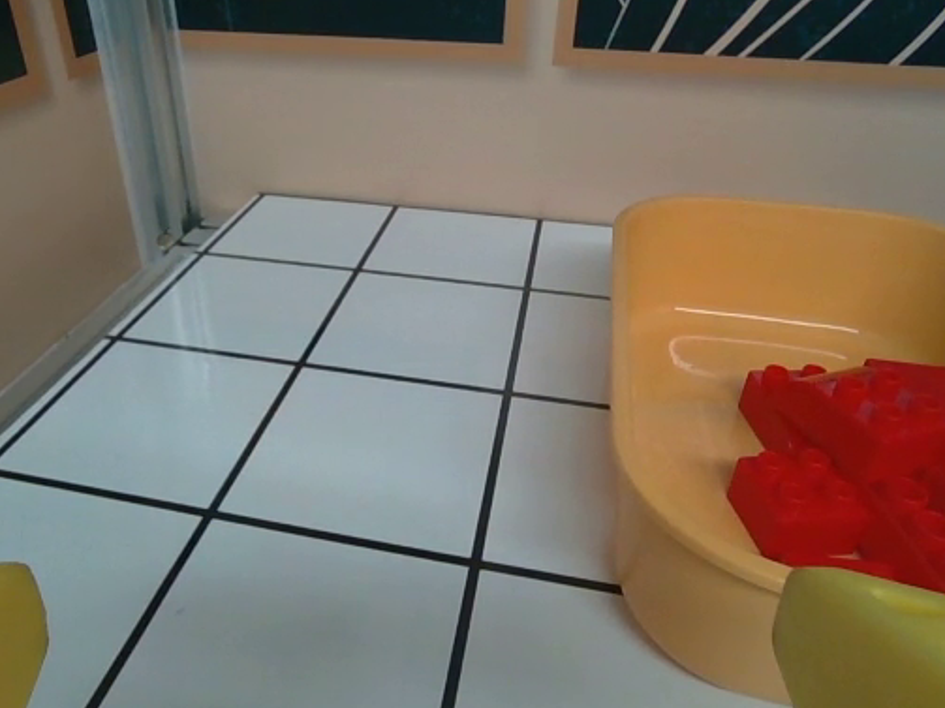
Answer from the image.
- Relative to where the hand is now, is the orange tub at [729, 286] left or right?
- Going by the photo, right.
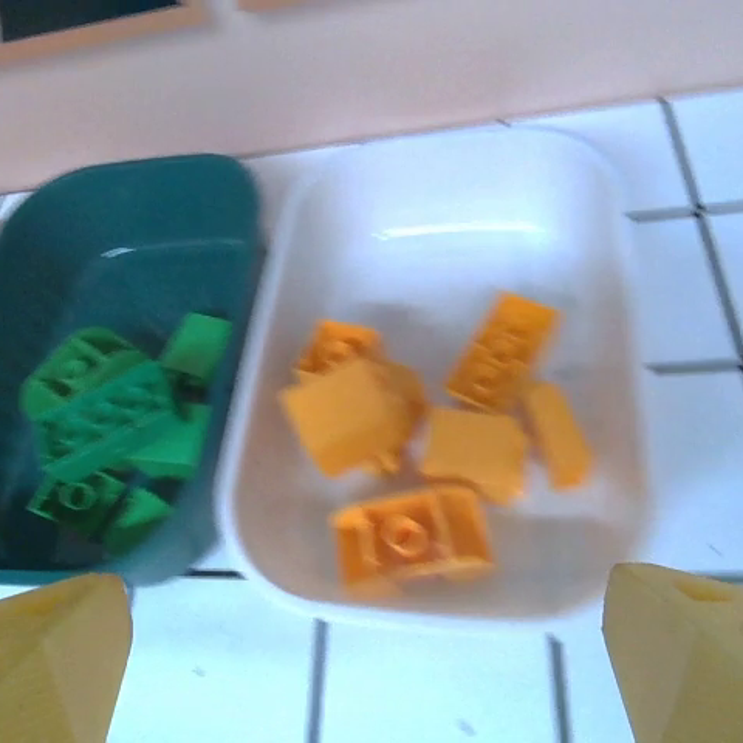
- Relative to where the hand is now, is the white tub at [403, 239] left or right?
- Going by the photo, right.
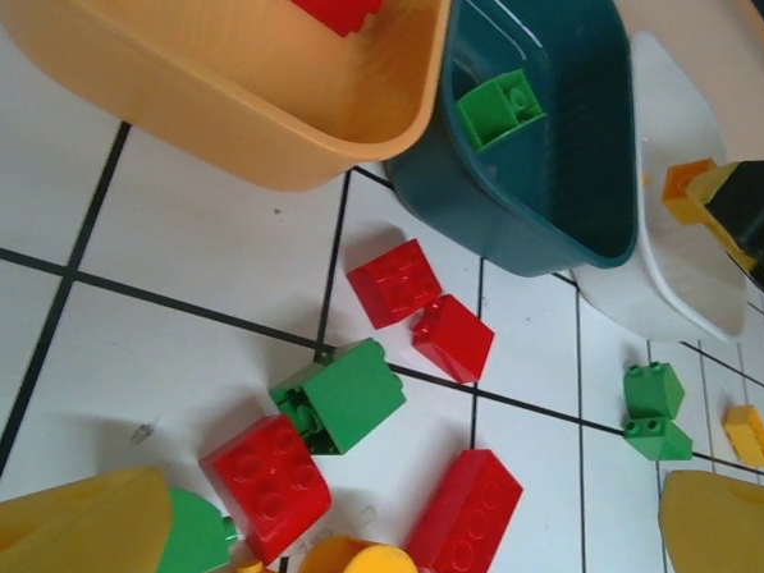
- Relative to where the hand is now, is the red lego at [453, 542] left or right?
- Going by the photo, right.
